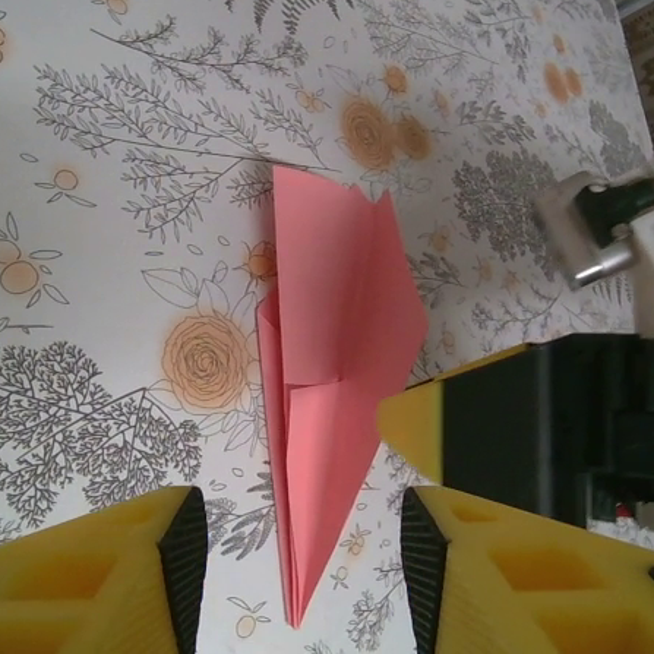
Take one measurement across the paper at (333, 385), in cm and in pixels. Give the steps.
Physical size ≈ 19.8 cm
Opposite edges: (306, 607), (358, 191)
Apparent size = √((358 - 306)² + (607 - 191)²) = 419 px
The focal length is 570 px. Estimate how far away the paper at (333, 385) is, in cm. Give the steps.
Depth = focal length · physical size / apparent size = 570 · 19.8 / 419 = 26.9 cm
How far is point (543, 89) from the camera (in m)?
0.492
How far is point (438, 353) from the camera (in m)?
0.327
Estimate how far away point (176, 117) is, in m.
0.251
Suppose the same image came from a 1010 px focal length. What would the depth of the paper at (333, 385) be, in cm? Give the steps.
Depth = focal length · physical size / apparent size = 1010 · 19.8 / 419 = 47.7 cm
